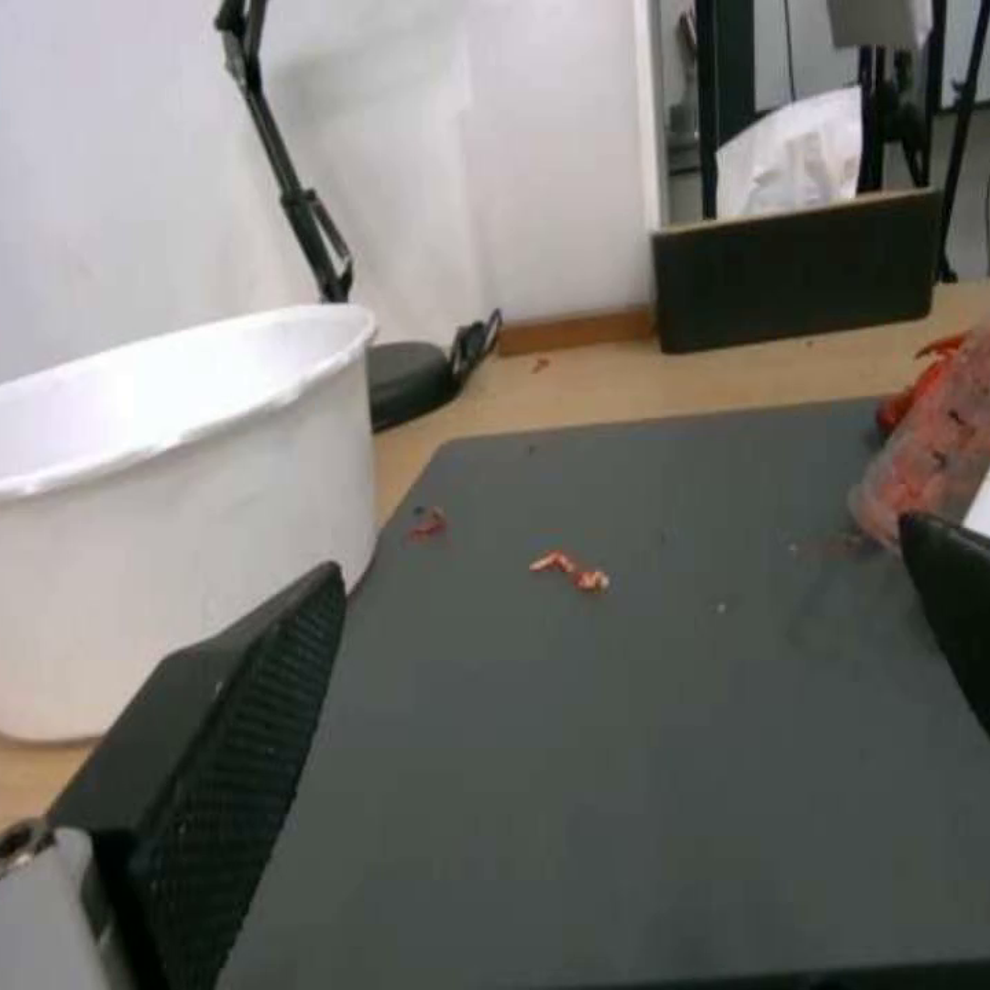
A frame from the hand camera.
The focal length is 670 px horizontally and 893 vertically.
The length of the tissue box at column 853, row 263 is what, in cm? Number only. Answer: 22.8
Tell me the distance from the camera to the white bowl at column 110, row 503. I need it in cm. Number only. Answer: 23.1
